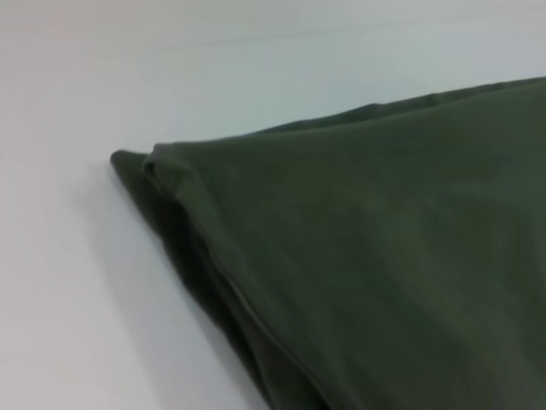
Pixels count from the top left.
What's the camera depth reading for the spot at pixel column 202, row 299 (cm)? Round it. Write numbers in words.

Twenty-five centimetres.

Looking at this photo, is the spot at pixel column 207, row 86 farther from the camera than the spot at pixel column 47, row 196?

Yep.

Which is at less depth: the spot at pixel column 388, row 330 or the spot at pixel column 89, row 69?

The spot at pixel column 388, row 330.

